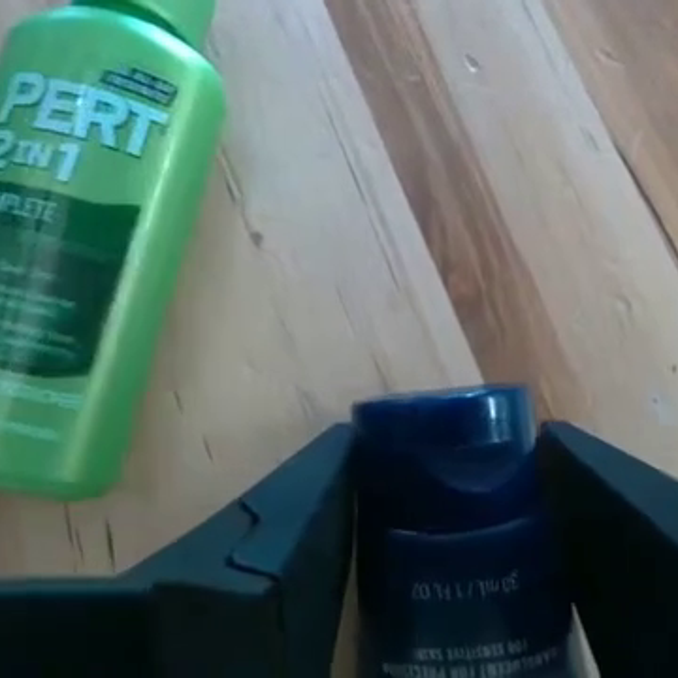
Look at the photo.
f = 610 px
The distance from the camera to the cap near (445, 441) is 8.4 centimeters.
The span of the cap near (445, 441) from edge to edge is 2.6 centimeters.
